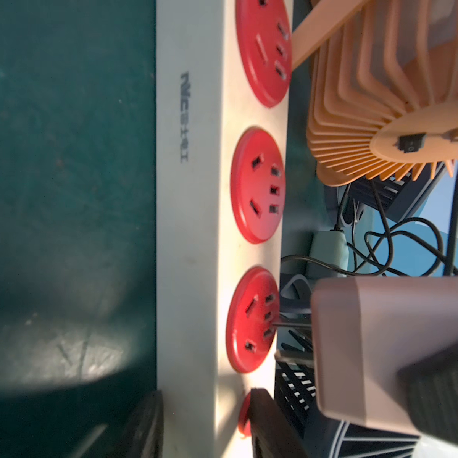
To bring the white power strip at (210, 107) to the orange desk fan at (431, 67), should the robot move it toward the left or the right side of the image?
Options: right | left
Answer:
right
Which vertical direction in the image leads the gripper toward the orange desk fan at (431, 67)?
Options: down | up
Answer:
up
